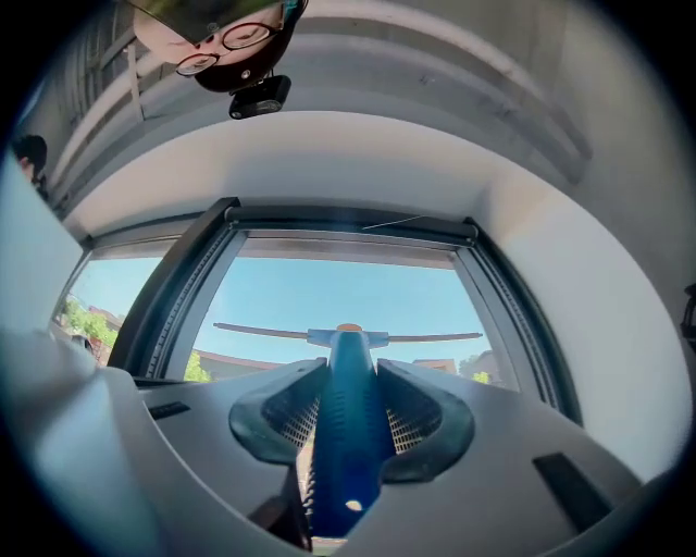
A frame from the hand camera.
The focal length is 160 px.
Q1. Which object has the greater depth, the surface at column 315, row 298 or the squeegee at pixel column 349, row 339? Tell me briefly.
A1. The surface at column 315, row 298 is the more distant one.

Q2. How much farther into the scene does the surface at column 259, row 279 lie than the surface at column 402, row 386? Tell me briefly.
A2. Close to 0.451 meters.

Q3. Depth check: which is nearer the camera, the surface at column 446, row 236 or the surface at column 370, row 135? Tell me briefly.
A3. The surface at column 370, row 135 sits closer.

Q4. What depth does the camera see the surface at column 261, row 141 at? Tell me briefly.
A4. It's about 0.349 meters away.

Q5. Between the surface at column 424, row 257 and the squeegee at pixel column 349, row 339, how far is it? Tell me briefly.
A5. The distance is about 0.585 meters.

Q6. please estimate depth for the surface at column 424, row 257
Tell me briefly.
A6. Somewhere near 0.612 meters.

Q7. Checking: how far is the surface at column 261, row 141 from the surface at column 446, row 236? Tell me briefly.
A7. About 0.626 meters, straight-line.

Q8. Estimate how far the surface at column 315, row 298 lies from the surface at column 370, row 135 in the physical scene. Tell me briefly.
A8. It comes to 0.504 meters.

